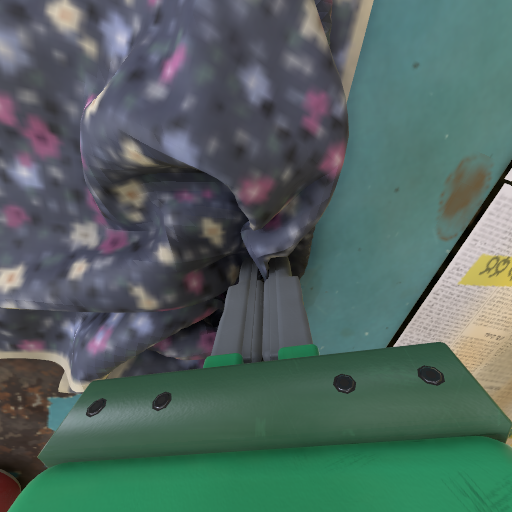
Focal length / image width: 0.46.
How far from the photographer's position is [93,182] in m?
0.106

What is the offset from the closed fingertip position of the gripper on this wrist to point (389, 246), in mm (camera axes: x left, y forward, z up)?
(-80, 10, 18)

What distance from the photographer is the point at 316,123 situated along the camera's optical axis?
3.54 inches

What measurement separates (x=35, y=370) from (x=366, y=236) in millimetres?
233

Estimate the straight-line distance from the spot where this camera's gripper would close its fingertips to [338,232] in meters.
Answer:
0.051

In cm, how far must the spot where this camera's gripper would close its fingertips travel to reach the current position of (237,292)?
4.2

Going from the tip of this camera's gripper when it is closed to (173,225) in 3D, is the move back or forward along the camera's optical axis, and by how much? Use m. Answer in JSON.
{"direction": "back", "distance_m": 0.041}

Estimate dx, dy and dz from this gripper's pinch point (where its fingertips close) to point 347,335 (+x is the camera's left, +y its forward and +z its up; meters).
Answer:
(-0.063, 0.039, -0.049)

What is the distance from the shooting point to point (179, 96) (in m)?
0.082

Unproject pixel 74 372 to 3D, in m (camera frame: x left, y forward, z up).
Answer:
(0.094, 0.130, -0.060)

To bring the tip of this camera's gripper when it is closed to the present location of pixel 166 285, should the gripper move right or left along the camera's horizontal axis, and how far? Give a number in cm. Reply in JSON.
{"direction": "left", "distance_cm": 4.9}

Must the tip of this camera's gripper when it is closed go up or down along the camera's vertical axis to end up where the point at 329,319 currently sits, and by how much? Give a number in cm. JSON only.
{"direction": "down", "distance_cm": 3.5}

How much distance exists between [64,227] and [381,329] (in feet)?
0.718

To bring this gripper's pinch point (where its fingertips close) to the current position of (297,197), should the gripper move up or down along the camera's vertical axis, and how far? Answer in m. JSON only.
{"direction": "up", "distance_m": 0.038}

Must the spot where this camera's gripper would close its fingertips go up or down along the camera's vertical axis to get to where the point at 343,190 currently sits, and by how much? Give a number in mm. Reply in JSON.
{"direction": "up", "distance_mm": 49}

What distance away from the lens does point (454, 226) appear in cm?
16.3

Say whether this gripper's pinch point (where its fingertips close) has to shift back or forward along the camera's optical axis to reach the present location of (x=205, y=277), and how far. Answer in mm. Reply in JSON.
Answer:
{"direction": "back", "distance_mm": 26}

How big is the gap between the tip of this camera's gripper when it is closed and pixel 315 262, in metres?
0.033

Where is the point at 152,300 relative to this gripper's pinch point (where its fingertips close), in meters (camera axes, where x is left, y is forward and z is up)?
(0.056, -0.036, -0.009)

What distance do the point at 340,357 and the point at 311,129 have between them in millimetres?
76
